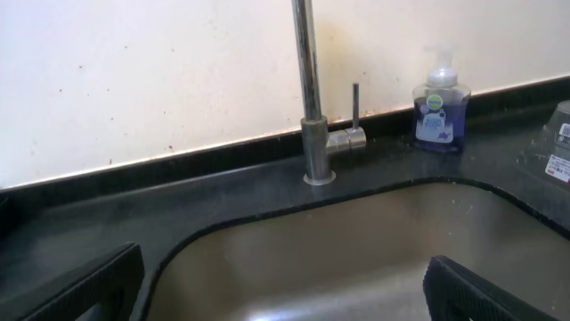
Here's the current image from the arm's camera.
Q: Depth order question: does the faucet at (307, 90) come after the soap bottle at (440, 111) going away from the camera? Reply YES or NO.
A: NO
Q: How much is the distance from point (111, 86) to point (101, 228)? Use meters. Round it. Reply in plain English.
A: The straight-line distance between point (111, 86) and point (101, 228) is 0.21 m.
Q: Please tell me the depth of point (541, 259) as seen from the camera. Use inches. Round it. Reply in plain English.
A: The range from the camera to point (541, 259) is 12 in.
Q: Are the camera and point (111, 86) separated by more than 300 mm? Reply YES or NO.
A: YES
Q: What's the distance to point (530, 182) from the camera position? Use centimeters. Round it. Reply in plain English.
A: Along the camera's viewing axis, point (530, 182) is 36 cm out.
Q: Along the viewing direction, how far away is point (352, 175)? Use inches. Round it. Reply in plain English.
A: The range from the camera to point (352, 175) is 17 in.
